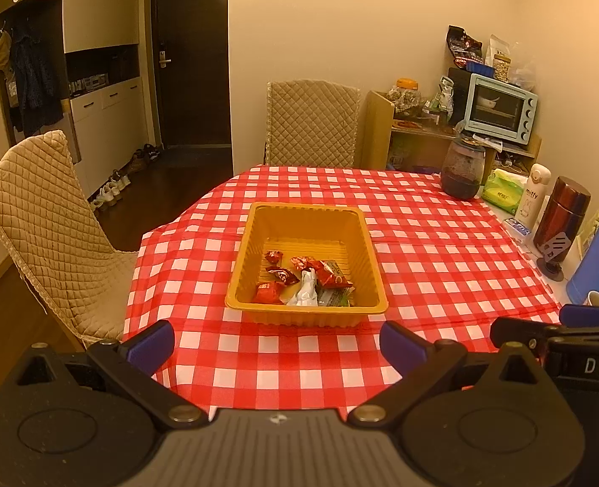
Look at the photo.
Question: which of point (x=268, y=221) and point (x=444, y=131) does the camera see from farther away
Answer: Point (x=444, y=131).

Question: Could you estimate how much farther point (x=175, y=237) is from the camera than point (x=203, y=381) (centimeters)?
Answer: Point (x=175, y=237) sits 24.6 cm further back.

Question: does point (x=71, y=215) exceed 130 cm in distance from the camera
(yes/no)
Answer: no

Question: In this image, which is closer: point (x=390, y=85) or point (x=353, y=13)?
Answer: Point (x=353, y=13), by the look of it.

